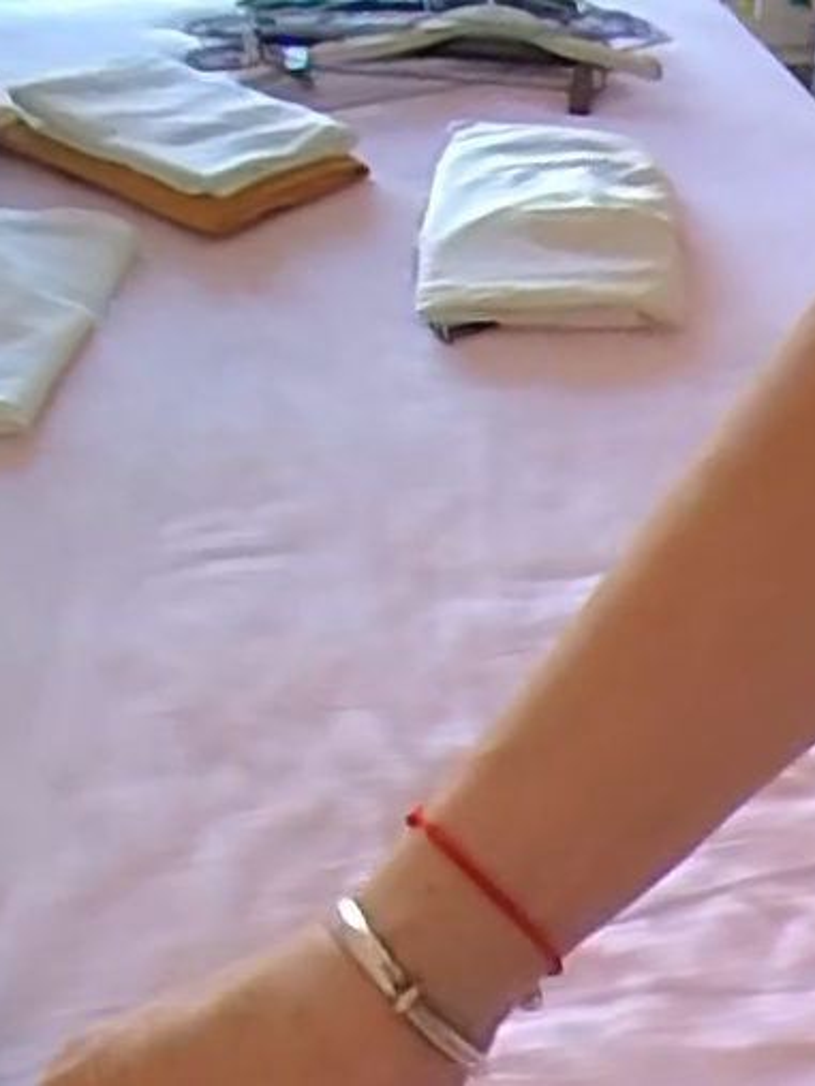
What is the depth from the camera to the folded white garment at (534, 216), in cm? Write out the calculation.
Edges: (419, 230), (681, 228)
Actual size across the view ≈ 18.7 cm
Apparent size = √((681 - 419)² + (230 - 228)²) = 262 px
Focal length ≈ 1400 px
Distance from the camera = focal length · actual size / apparent size = 1400 · 18.7 / 262 = 99.9 cm
